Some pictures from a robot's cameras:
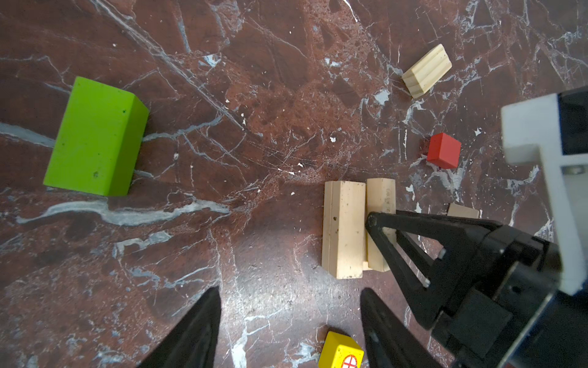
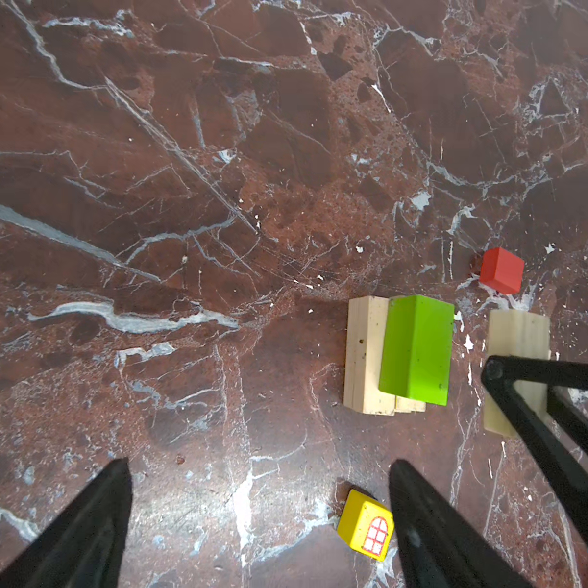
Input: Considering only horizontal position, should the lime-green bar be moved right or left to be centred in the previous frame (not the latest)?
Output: Right.
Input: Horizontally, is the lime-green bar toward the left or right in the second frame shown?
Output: Right.
